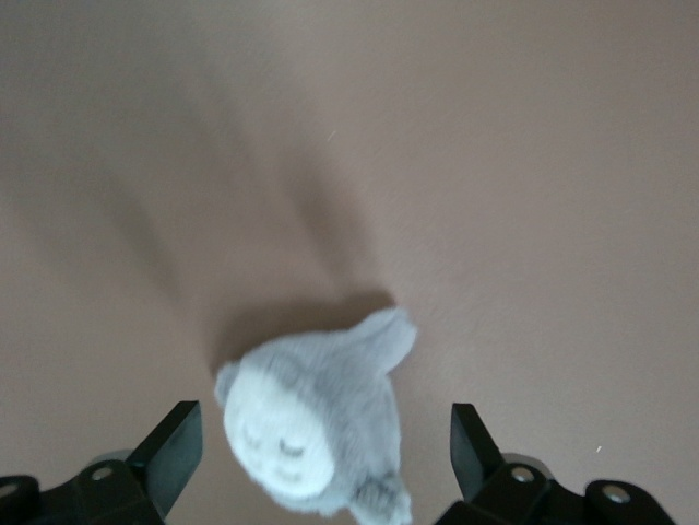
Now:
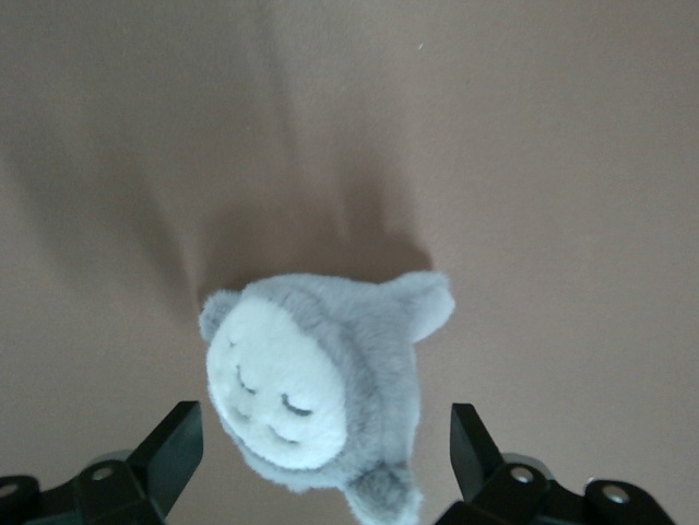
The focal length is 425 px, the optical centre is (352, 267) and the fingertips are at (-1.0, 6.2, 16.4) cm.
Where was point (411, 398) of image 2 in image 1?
[382, 420]
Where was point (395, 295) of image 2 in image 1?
[360, 338]
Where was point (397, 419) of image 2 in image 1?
[372, 440]
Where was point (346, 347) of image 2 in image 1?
[320, 393]
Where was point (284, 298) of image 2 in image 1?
[269, 363]
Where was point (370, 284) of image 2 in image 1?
[340, 332]
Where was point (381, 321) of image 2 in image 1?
[348, 363]
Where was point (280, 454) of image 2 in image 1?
[291, 490]
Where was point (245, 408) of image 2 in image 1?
[256, 458]
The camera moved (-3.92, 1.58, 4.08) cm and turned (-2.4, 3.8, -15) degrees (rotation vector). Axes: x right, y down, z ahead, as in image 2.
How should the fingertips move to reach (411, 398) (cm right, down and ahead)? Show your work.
In image 1: (382, 420)
Lens distortion: small
With the camera's turn undone = (382, 420) rotated by (2.4, -3.8, 15) degrees = (316, 399)
Parallax in x = 316 - 411 = -95 px
Pixels from centre = 316 - 352 = -36 px
Depth = (focal length * move right - pixels from centre * move ahead) / parallax = (425 * (-3.92) - (-36) * 4.08) / (-95) = (-1666 - (-146.88)) / (-95) = -1519.12 / (-95) = 16.0 cm
Right of the camera = (x - centre x) * depth / focal length = (411 - 352) * 16.0 / 425 = 2.2 cm
Down from the camera = (y - centre y) * depth / focal length = (398 - 267) * 16.0 / 425 = 4.9 cm
Offset = (right, down, depth) - fingertips = (2.2, 4.9, 16.0) - (-1.0, 6.2, 16.4) = (3.2, -1.3, -0.4) cm
If I closed now, would that point be between the fingertips? maybe
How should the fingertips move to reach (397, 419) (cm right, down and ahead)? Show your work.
In image 1: (372, 440)
Lens distortion: small
With the camera's turn undone = (372, 440) rotated by (2.4, -3.8, 15) degrees = (301, 416)
Parallax in x = 301 - 397 = -96 px
Pixels from centre = 301 - 352 = -51 px
Depth = (focal length * move right - pixels from centre * move ahead) / parallax = (425 * (-3.92) - (-51) * 4.08) / (-96) = (-1666 - (-208.08)) / (-96) = -1457.92 / (-96) = 15.2 cm
Right of the camera = (x - centre x) * depth / focal length = (397 - 352) * 15.2 / 425 = 1.6 cm
Down from the camera = (y - centre y) * depth / focal length = (419 - 267) * 15.2 / 425 = 5.4 cm
Offset = (right, down, depth) - fingertips = (1.6, 5.4, 15.2) - (-1.0, 6.2, 16.4) = (2.6, -0.8, -1.2) cm
If I closed now, would that point be between the fingertips? maybe
